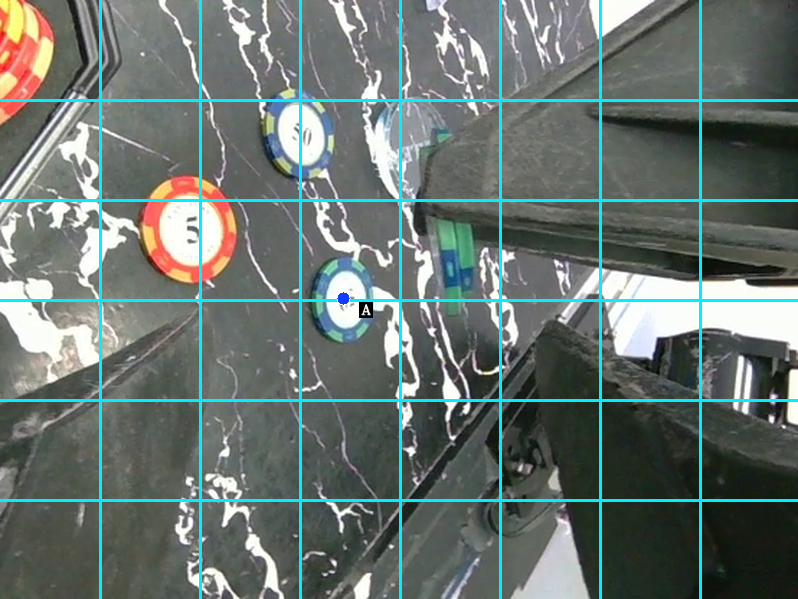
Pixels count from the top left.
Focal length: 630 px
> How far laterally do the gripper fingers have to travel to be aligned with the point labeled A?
I'd say 1.4 centimetres left.
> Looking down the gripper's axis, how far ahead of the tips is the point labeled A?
Still 9.2 centimetres.
